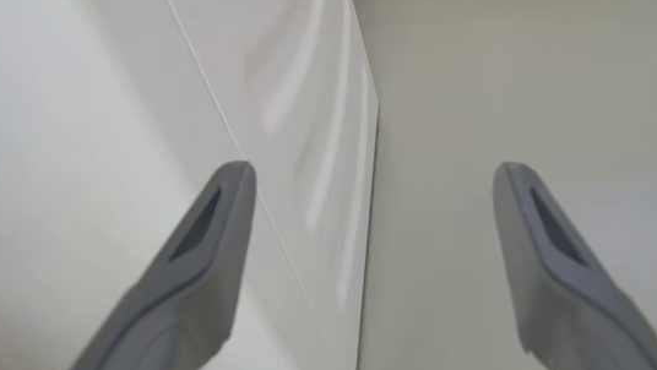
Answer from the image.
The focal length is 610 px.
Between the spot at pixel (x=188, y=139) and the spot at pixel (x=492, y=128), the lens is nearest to the spot at pixel (x=188, y=139).
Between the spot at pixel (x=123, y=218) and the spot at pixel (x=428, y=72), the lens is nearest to the spot at pixel (x=123, y=218).
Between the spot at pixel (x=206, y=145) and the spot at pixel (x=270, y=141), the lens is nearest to the spot at pixel (x=206, y=145).
